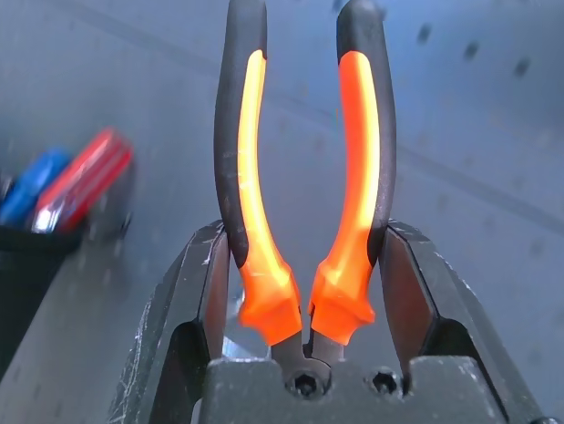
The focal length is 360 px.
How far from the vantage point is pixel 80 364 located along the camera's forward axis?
0.901 ft

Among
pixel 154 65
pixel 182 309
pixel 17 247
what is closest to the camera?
pixel 182 309

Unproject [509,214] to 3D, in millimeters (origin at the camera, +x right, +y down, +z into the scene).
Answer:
(115, 1, 183)

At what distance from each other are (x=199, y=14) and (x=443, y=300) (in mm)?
220

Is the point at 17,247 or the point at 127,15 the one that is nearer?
the point at 17,247

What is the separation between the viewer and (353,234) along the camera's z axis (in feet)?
0.40

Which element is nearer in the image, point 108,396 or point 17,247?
point 17,247

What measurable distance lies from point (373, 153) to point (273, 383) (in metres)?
0.08

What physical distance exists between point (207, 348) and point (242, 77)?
0.08 metres

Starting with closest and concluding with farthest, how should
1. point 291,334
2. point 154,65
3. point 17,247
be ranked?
point 291,334 → point 17,247 → point 154,65

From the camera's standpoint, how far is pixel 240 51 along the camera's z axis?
0.12 meters

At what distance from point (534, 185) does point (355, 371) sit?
0.535ft

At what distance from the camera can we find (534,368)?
0.605 feet

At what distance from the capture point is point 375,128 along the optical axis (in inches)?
4.72

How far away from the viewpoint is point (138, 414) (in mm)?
67

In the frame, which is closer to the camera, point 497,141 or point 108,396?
point 497,141

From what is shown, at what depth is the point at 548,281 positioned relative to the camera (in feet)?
0.59

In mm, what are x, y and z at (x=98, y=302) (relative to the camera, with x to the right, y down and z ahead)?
(-136, 67, 264)

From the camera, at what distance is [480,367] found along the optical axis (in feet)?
0.26

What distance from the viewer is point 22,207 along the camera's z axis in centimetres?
20.5

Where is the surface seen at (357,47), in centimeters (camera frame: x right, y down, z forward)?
(2.5, -5.5, 11.9)

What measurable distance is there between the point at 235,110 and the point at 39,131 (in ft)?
0.76

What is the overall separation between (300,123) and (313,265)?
8.4cm
